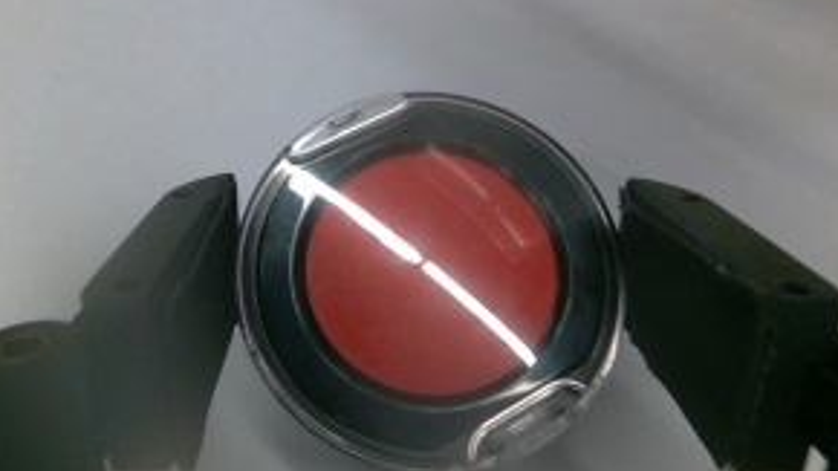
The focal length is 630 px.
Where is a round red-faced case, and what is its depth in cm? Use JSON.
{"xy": [429, 284], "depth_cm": 8.2}
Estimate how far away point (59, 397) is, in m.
0.06
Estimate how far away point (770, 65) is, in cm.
14.8
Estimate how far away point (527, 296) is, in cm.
8.4
